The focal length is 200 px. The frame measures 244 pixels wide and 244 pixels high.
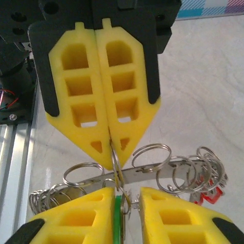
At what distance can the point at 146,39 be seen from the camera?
3.23 inches

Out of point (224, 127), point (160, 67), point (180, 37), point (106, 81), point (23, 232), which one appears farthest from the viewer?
point (180, 37)

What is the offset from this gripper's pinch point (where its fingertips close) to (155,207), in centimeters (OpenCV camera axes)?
(0.9, -0.5, -2.2)

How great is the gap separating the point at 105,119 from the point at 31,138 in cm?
35.2

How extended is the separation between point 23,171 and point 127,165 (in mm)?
185

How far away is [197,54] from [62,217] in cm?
55.3

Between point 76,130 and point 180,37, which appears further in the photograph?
point 180,37

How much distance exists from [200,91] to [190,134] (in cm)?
12.2

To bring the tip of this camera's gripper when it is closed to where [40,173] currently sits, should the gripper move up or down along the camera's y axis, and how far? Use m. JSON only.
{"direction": "down", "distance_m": 0.055}

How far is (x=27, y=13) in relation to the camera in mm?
92

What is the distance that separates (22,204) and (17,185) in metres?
0.04

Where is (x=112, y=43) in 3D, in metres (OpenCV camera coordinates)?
(-0.004, -0.032, 0.082)

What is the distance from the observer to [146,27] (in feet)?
0.27

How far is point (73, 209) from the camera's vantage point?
0.233 ft

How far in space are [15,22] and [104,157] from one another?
0.08m

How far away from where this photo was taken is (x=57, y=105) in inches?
3.23

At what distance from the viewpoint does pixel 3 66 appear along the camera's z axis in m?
0.36

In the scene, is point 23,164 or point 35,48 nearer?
point 35,48

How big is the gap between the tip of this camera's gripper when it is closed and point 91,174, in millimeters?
269

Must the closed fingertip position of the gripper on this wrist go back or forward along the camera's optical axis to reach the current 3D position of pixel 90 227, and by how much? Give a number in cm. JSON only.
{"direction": "back", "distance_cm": 3.3}

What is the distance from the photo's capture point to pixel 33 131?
401 millimetres

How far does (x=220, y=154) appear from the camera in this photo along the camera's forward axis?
36.4 centimetres

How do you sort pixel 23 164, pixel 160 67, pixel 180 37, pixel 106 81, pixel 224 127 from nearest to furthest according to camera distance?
pixel 106 81
pixel 23 164
pixel 224 127
pixel 160 67
pixel 180 37

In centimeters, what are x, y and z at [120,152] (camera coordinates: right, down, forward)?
(-0.1, 1.3, 8.9)

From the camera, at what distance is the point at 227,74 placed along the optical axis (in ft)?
1.58

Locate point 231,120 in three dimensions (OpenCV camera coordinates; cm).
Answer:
(22.6, -0.3, 40.6)

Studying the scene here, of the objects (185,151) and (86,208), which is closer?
(86,208)
